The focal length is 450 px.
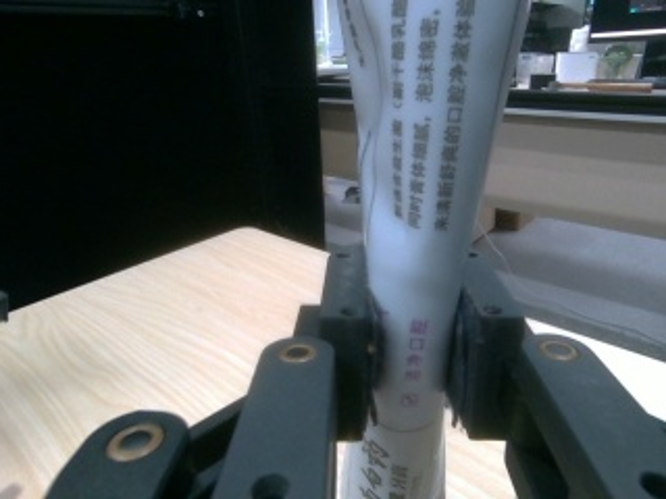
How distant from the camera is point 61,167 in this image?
1.100 metres

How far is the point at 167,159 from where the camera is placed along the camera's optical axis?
1336 mm

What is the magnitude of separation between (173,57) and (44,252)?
62.8 centimetres

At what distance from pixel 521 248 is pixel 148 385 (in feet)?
6.493

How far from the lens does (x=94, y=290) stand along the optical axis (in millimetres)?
616

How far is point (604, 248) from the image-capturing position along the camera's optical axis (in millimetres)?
2019

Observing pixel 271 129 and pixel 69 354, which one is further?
pixel 271 129

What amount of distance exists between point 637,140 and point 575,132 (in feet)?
0.592

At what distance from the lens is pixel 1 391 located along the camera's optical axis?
44.0cm

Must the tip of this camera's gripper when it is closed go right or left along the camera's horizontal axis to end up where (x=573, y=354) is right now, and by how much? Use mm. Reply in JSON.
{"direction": "right", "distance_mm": 21}

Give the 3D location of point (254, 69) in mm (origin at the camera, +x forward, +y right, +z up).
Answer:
(1460, -247, 575)

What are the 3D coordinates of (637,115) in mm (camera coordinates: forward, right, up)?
(901, 638, 281)

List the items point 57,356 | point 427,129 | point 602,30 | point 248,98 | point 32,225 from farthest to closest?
1. point 602,30
2. point 248,98
3. point 32,225
4. point 57,356
5. point 427,129

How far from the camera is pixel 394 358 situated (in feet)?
0.268

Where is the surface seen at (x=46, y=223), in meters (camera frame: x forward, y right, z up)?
(1.098, -0.668, 0.061)

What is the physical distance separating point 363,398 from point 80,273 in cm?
128.6

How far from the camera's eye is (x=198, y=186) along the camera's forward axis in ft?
4.736

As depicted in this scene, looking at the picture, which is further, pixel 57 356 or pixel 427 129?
pixel 57 356

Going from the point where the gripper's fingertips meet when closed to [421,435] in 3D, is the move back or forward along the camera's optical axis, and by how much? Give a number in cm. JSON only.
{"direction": "back", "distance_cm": 2.2}

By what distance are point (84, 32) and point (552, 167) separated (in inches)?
55.24

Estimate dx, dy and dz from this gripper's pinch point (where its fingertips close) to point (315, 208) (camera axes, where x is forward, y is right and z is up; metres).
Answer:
(1.452, -0.074, 0.146)

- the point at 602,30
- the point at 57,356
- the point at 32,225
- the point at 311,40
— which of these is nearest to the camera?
the point at 57,356

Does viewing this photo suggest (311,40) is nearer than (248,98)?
Yes

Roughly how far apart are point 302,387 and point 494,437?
3.9 centimetres

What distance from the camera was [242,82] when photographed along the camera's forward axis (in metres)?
1.466

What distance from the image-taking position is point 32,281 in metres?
1.099

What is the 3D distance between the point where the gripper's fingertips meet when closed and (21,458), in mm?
391
